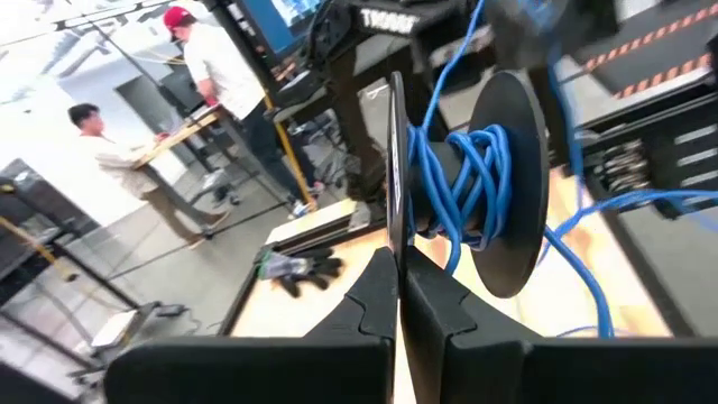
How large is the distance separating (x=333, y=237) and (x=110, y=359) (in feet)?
8.267

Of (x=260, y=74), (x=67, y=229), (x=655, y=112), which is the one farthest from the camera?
(x=67, y=229)

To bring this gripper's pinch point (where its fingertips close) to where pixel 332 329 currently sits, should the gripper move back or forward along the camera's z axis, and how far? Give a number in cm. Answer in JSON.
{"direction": "back", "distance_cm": 4.9}

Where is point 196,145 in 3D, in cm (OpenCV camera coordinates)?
(-163.0, -59.3, 357.7)

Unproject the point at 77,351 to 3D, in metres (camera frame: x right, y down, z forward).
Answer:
(-2.045, 1.056, 2.586)

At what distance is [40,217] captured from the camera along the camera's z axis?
7.422 feet

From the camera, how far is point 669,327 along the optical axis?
0.372m

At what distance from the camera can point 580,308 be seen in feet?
1.427

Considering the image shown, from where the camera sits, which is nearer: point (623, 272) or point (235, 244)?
point (623, 272)

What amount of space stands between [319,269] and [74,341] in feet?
9.949

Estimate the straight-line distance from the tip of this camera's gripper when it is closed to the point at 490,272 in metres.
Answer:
0.041

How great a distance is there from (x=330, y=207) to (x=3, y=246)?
2329mm

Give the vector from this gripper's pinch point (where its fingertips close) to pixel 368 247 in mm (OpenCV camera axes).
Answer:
(4, 69, 655)

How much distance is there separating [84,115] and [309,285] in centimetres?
295.2

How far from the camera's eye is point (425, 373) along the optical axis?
7.2 cm

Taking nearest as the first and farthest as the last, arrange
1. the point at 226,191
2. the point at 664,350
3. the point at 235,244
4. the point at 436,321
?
the point at 664,350 → the point at 436,321 → the point at 235,244 → the point at 226,191

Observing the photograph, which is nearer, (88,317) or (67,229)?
(67,229)

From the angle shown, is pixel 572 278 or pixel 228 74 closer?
pixel 572 278

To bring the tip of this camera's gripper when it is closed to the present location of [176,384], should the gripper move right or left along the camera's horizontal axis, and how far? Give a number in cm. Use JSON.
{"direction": "left", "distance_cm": 2.8}

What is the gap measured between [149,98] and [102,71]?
65.5 cm

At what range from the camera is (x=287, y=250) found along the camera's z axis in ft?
2.979

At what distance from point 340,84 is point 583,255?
0.420m

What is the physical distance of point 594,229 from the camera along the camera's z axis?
1.674 feet

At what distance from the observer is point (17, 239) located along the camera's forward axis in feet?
7.077

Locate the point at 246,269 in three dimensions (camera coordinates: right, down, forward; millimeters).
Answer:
(-826, 462, 2594)

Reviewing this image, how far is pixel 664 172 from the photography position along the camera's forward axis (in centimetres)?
60.3

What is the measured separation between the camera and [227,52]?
93.18 inches
